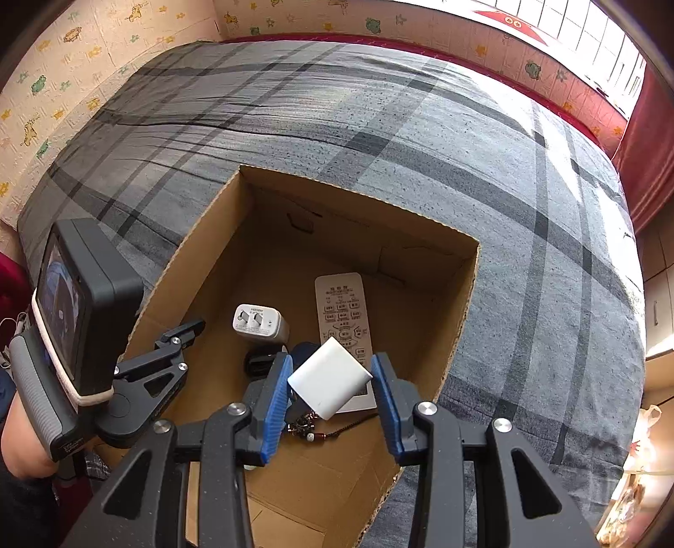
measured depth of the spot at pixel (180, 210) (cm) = 34.2
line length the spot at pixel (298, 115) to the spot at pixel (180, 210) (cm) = 28.2
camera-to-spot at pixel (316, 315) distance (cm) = 26.7
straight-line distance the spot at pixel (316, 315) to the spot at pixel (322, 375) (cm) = 16.1
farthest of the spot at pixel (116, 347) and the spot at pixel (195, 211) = spot at pixel (195, 211)
